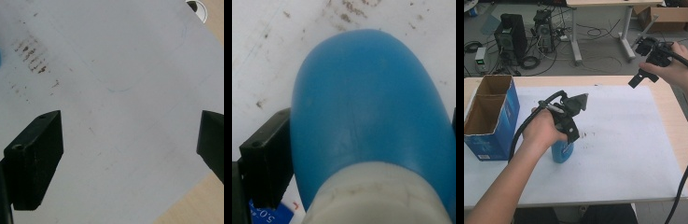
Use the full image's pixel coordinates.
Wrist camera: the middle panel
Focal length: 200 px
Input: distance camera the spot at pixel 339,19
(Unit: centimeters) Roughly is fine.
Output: ~20 centimeters
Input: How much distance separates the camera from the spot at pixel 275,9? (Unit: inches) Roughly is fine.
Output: ~8 inches
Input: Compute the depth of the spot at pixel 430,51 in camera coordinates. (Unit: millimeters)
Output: ~195 millimeters
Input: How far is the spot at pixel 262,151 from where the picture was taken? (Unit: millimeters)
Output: ~71 millimeters
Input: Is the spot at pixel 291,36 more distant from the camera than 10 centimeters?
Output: yes
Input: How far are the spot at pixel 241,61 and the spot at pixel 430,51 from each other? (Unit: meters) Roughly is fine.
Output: ~0.20 meters
